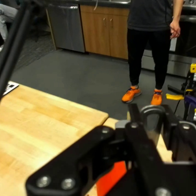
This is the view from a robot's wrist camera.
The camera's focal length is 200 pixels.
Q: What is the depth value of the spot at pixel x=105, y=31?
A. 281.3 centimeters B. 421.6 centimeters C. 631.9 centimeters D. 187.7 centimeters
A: A
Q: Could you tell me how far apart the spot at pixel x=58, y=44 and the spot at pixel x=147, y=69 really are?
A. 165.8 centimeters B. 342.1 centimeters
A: A
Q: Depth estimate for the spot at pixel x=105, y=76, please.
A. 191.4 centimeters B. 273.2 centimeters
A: B
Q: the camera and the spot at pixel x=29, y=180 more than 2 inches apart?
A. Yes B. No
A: A
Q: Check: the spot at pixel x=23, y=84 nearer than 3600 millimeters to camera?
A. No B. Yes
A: B
